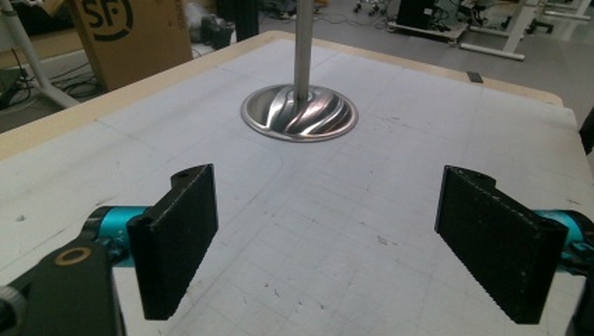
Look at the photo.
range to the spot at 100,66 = 1.468 m
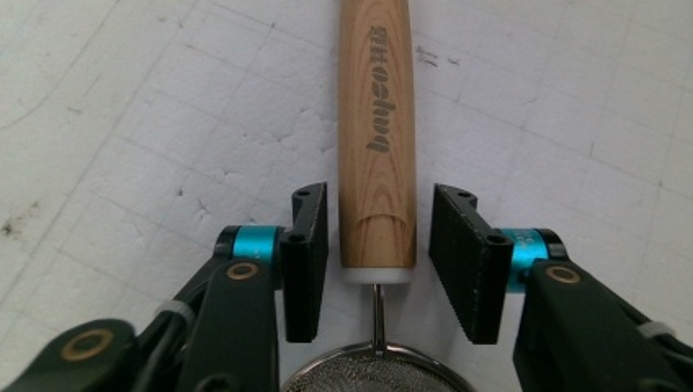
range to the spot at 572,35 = 0.129 m
